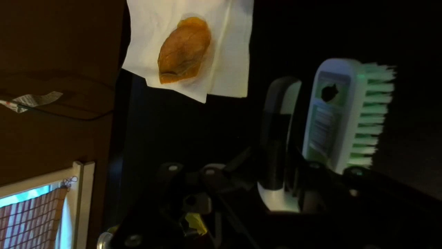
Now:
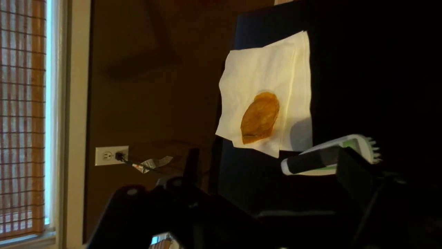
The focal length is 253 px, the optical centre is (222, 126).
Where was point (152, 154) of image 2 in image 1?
[30, 88]
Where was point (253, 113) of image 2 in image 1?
[176, 45]
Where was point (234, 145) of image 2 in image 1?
[148, 84]
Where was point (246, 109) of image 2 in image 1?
[166, 38]
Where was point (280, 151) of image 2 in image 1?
[208, 95]
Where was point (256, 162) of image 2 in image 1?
[176, 106]
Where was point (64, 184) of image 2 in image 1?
out of view
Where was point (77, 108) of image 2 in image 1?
out of view
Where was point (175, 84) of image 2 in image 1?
out of view
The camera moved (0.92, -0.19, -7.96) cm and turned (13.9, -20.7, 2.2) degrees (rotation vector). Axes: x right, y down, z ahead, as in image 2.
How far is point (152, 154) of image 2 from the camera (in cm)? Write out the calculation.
Match in image 1: (30, 88)
Lens distortion: small
Without the rotation = (30, 88) rotated by (-13.9, 20.7, -2.2) degrees = (148, 156)
Disparity in x = 148 - 152 = -4 px, too small to triangulate
Depth by eye ≈ 105.3 cm
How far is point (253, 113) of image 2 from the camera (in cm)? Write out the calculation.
Match in image 1: (176, 45)
Lens distortion: small
Without the rotation = (176, 45) rotated by (-13.9, 20.7, -2.2) degrees = (267, 110)
Disparity in x = 267 - 253 = 14 px
Pixels from centre = 267 - 222 = 45 px
Depth = (focal length · move right - pixels from centre · move ahead) / disparity = (253 · 0.92 - 45 · (-7.96)) / 14 = (232.76 - (-358.2)) / 14 = 590.96 / 14 = 42.2 cm
